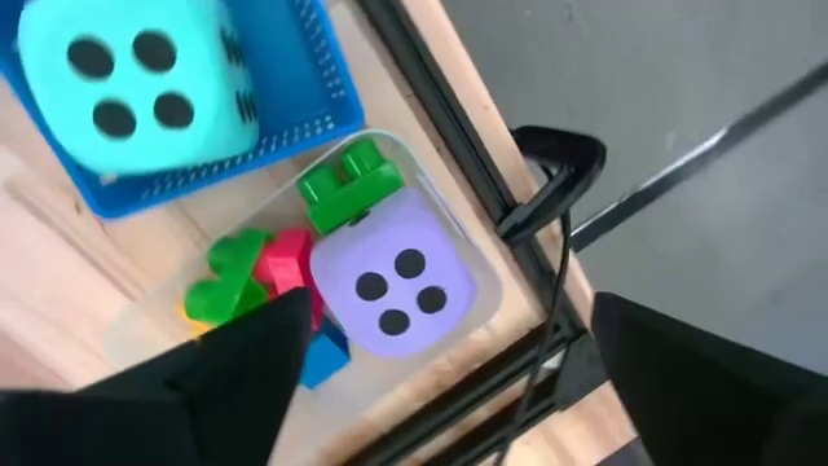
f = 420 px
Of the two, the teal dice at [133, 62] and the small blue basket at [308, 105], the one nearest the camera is the teal dice.
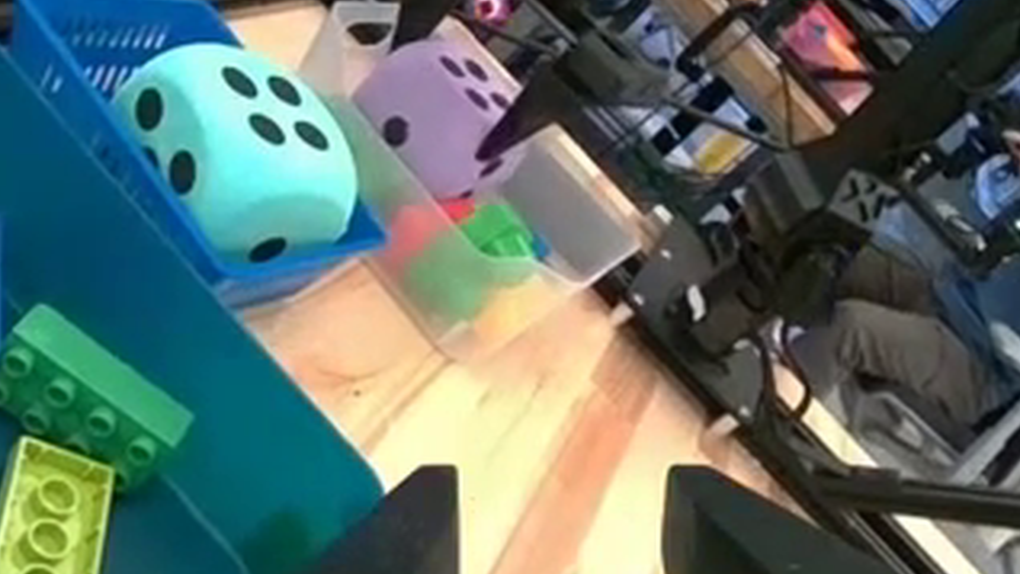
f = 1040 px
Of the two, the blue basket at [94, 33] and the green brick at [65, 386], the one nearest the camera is the green brick.
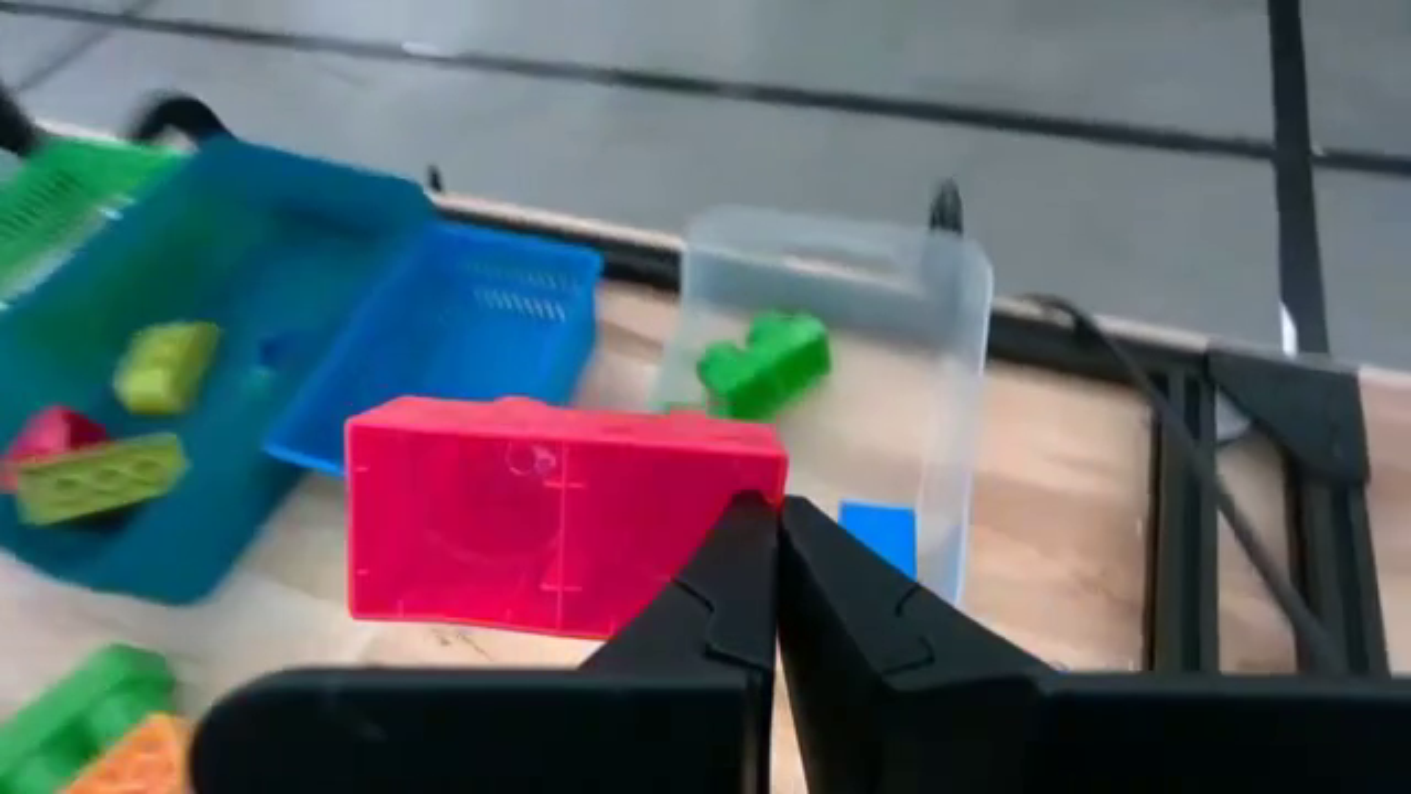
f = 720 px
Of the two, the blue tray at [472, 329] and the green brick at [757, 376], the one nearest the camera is the green brick.
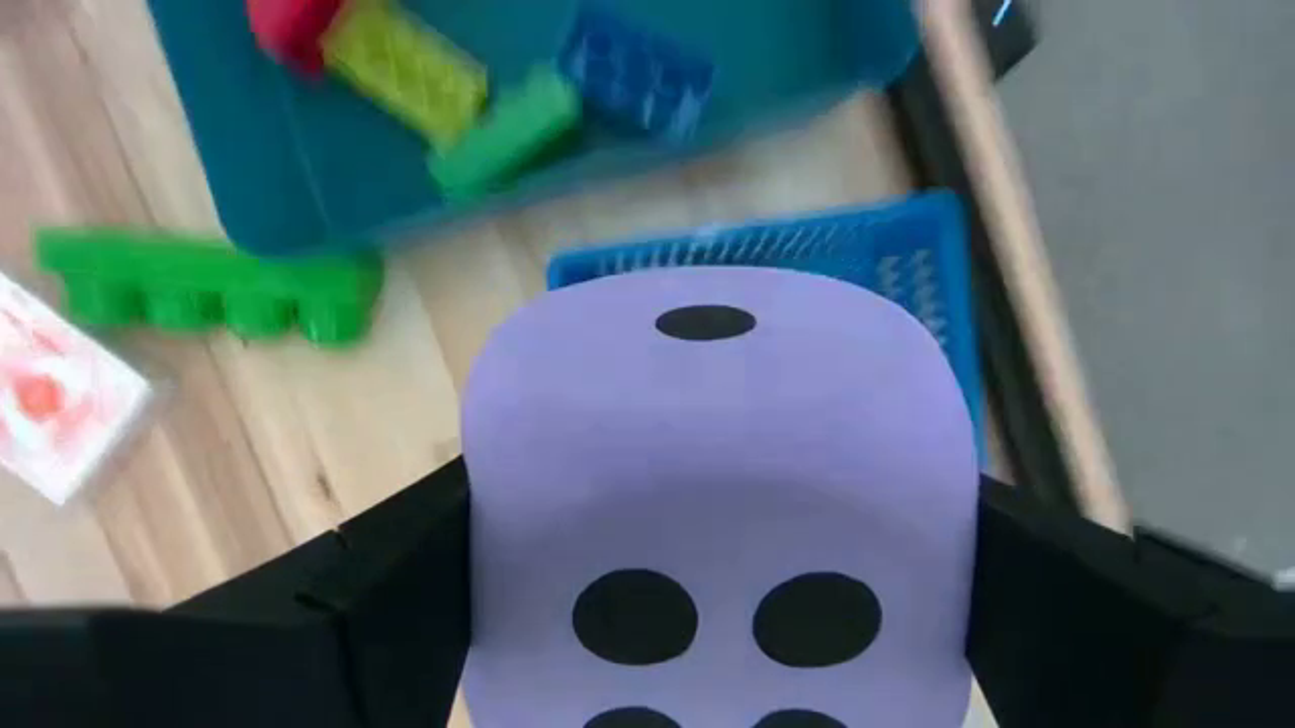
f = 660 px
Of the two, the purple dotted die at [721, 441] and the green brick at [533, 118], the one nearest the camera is the purple dotted die.
